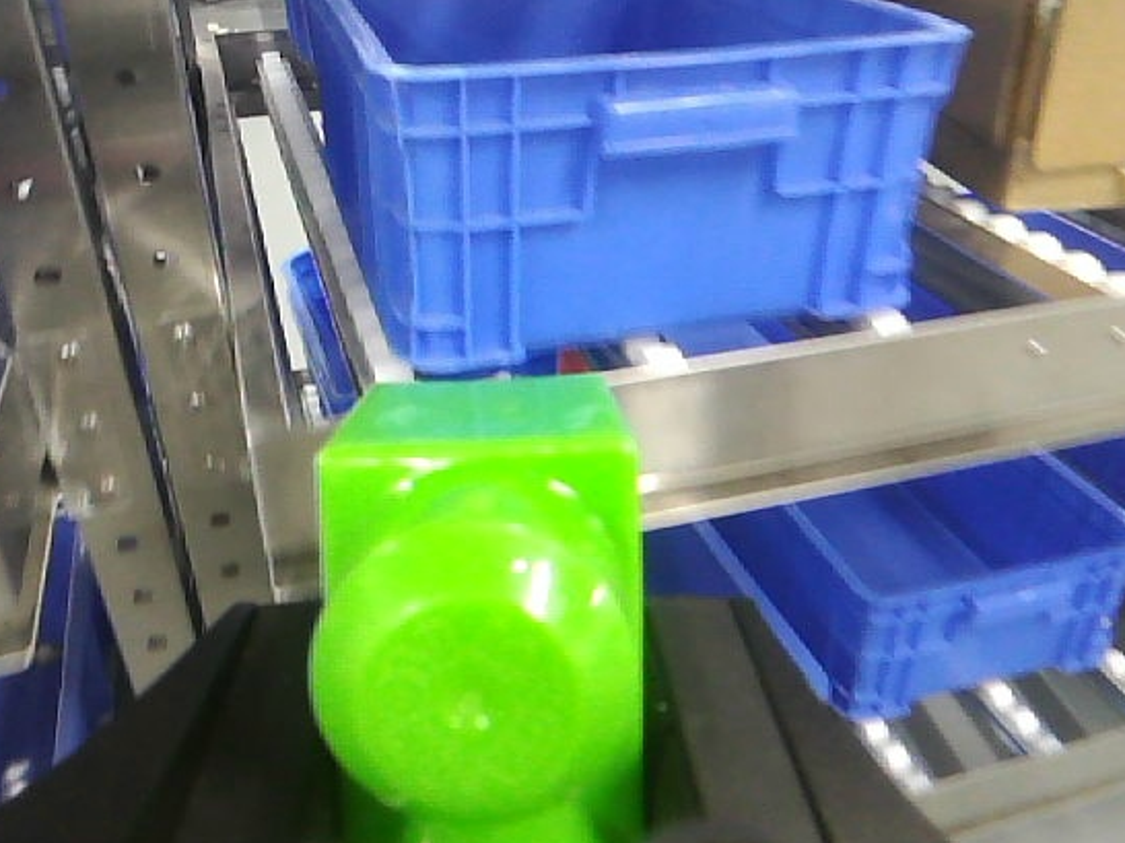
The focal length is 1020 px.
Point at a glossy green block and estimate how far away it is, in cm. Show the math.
Location: (479, 650)
Endpoints: (314, 648), (641, 648)
Size in pixels = 641 - 314 = 327 px
Actual size ~ 2.9 cm
Distance from the camera = focal length * actual size / size in pixels = 1020 * 2.9 / 327 = 9.0 cm
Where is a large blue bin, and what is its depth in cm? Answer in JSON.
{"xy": [596, 137], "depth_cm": 51.0}
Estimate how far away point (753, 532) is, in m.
1.252
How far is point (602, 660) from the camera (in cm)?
9.0
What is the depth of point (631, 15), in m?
0.905
